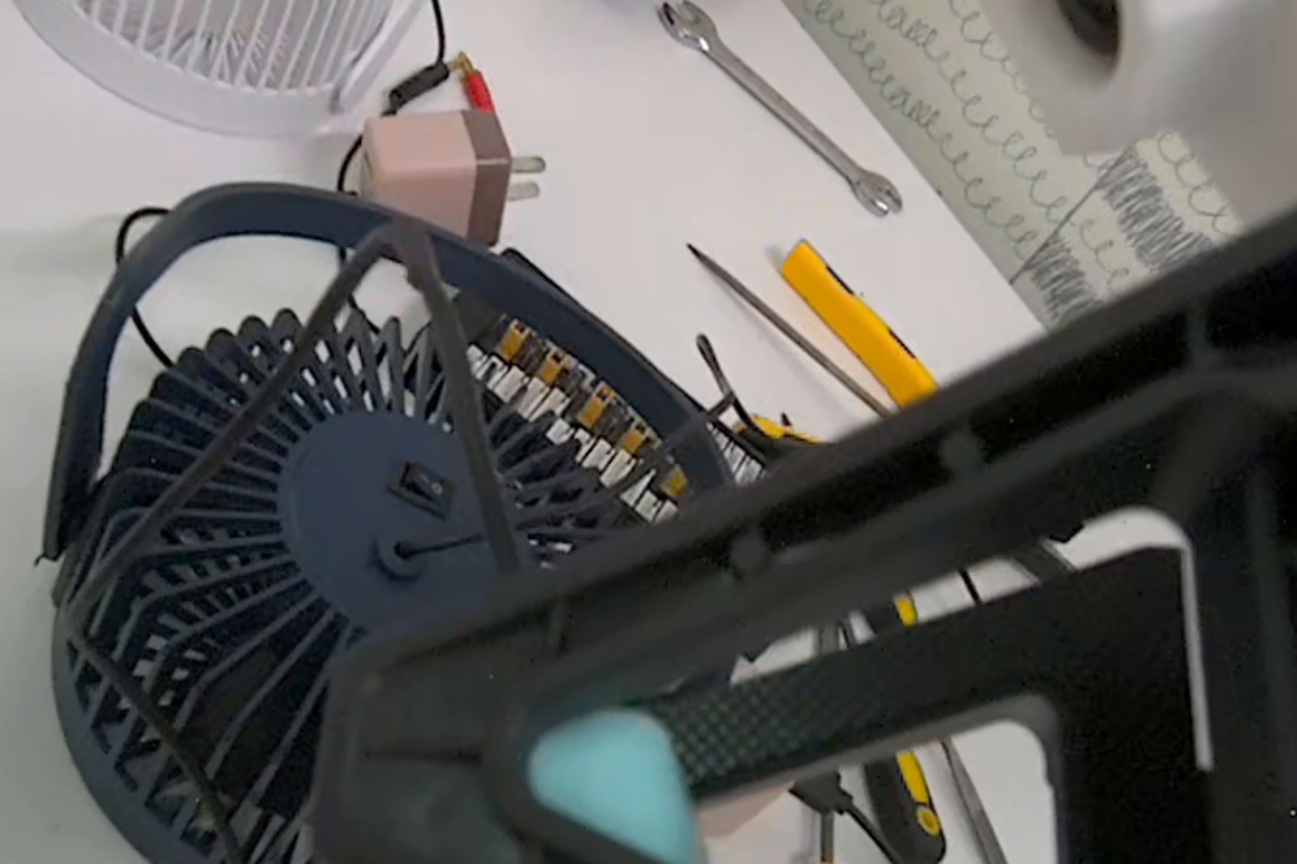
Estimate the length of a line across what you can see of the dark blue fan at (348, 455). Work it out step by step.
Actual span ≈ 16.0 cm
Edges: (75, 766), (519, 263)
Span in the image = √((519 − 75)² + (766 − 263)²) = 671 px
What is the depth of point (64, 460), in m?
0.269
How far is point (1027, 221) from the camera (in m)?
0.690
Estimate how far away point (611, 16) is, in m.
0.629
